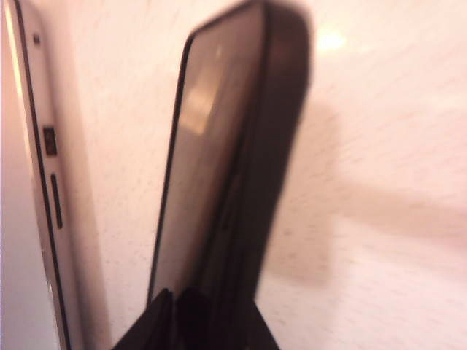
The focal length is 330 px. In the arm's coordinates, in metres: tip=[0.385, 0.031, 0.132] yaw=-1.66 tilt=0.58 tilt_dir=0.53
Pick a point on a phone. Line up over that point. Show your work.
Phone: at (26, 38)
Where the gripper would land: (252, 258)
Gap right in the image ≈ -0.098 m
Gap up in the image ≈ 0.090 m
Image right, in the arm's axes = (cos(yaw), sin(yaw)) = (cos(-1.66), sin(-1.66)) = (-0.089, -0.996)
Image up, in the arm's axes = (-sin(yaw), cos(yaw)) = (0.996, -0.089)
Move = gap right × image right + gap up × image up = -0.098 × (-0.089, -0.996) + 0.090 × (0.996, -0.089) = (0.098, 0.090) m
Goal = tip + move = (0.385, 0.031) + (0.098, 0.090) = (0.483, 0.121) m
Distance to move = √(0.098² + 0.090²) = 0.133 m
Lined up before the move (within 0.02 m)? 0.133 ≥ 0.02, so no
